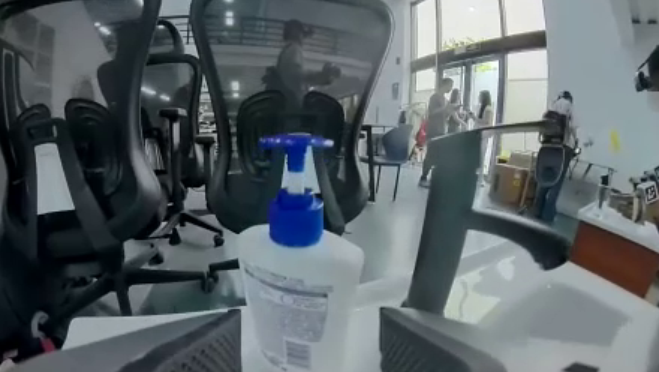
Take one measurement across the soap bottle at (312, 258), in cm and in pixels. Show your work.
Physical span ≈ 6.6 cm
Edge pixels: (241, 269), (361, 251)
Apparent span = sqrt((361 - 241)^2 + (269 - 251)^2) = 121 px
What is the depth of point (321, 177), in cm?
58.2
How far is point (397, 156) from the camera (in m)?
2.215
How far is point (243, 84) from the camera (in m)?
0.522
